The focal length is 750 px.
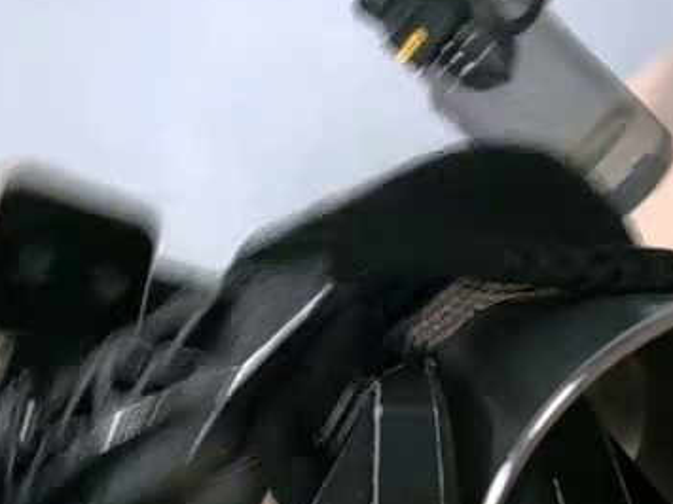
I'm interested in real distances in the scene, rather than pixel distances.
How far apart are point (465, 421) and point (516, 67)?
1.254 ft

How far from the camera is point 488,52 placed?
422 mm

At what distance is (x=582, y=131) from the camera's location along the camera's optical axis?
0.43m

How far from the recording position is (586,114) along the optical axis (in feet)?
1.39

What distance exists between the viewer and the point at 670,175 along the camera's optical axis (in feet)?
1.37

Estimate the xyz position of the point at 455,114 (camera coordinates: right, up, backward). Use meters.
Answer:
(0.073, 0.082, -0.455)

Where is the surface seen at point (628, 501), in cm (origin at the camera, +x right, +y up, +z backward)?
(2.5, -2.1, -6.2)

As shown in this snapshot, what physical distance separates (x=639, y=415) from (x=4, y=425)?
0.12 metres

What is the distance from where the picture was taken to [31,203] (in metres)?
0.18

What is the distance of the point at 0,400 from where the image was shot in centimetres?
16.1

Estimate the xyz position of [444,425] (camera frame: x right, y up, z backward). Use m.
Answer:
(0.010, -0.017, -0.070)

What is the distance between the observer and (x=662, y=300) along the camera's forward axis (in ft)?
0.23

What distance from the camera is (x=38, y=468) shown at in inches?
5.33

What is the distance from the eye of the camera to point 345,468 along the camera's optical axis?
67mm
